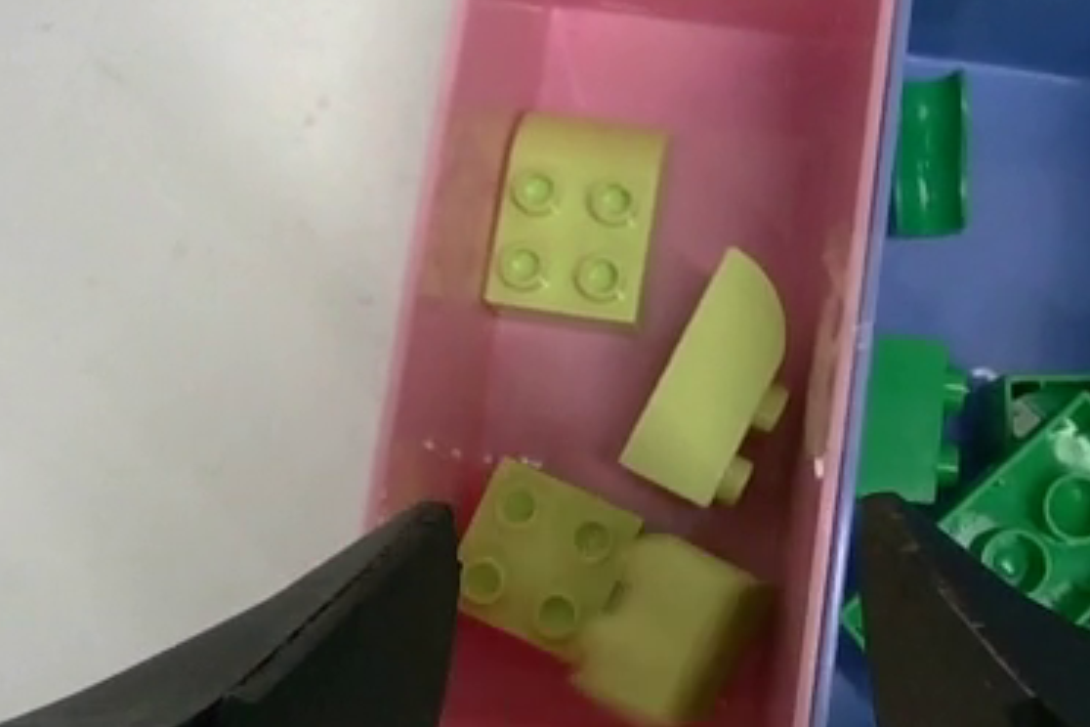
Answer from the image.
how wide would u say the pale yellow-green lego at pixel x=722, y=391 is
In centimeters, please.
Approx. 2.3 cm.

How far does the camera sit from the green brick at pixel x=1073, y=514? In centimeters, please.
Approx. 21.5 cm.

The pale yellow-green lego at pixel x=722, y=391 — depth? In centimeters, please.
Approx. 22.2 cm.

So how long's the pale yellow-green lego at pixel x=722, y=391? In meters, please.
Approx. 0.044 m.

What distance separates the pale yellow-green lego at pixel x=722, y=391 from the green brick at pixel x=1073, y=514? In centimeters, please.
Approx. 6.9 cm.

